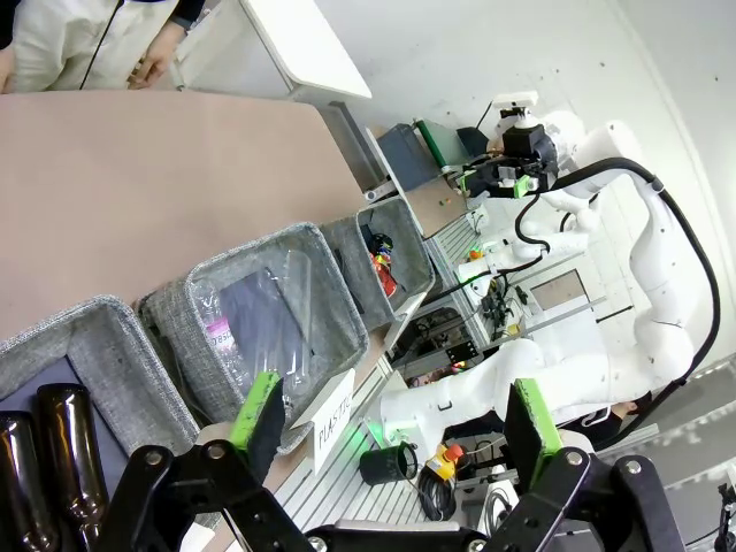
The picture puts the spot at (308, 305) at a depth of 24 in.
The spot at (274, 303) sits 22 in from the camera.
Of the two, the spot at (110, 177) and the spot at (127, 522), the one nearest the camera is the spot at (127, 522).
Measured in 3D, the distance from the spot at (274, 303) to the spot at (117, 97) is 15 in.
